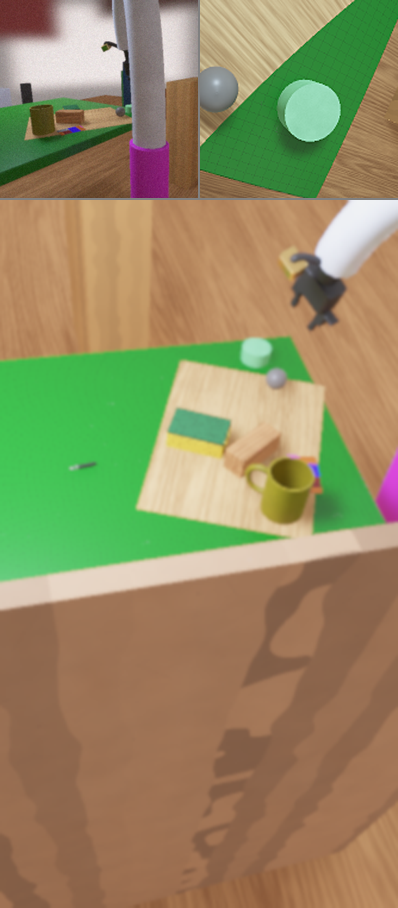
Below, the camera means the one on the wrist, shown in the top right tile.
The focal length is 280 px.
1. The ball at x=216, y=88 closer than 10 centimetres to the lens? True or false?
false
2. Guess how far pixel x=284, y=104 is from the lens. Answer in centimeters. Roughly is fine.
26 centimetres
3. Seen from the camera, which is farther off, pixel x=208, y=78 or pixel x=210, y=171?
pixel x=210, y=171
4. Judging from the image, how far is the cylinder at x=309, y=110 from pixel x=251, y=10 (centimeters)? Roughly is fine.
11 centimetres
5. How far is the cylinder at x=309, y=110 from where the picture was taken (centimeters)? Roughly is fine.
26 centimetres
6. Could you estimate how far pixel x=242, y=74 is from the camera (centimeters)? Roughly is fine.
26 centimetres
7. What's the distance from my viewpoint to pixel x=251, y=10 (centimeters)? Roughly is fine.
25 centimetres
